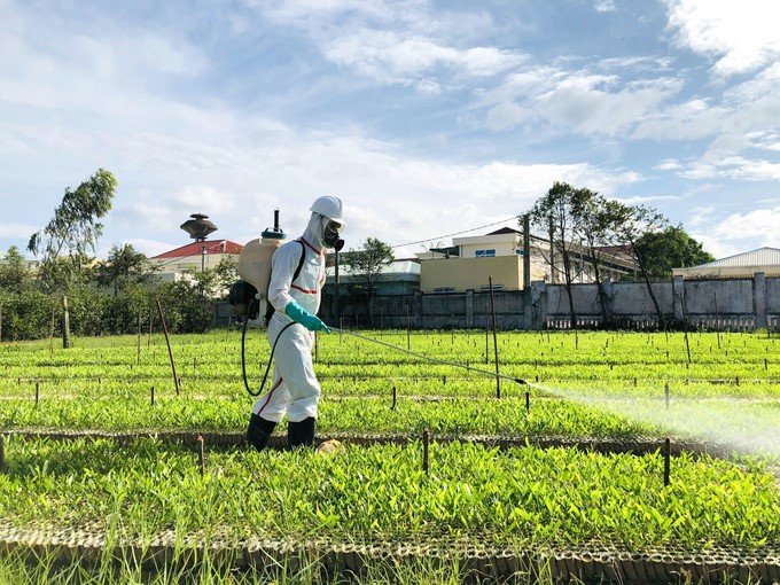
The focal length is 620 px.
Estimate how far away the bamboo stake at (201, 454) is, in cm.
398.3
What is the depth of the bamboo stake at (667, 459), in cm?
378.3
